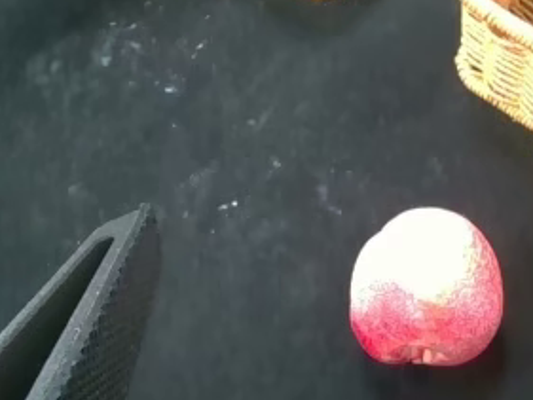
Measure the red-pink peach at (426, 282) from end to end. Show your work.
Real size ≈ 6.9 cm
Edge pixels: (426, 207), (426, 364)
Apparent size = 364 - 207 = 157 px
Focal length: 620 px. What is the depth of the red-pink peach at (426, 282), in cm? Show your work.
Distance = focal length · real size / apparent size = 620 · 6.9 / 157 = 27.2 cm
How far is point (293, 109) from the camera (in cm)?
36.8
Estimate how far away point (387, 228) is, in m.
0.275
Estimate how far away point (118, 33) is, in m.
0.418
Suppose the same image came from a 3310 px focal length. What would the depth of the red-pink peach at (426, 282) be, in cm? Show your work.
Distance = focal length · real size / apparent size = 3310 · 6.9 / 157 = 145.5 cm
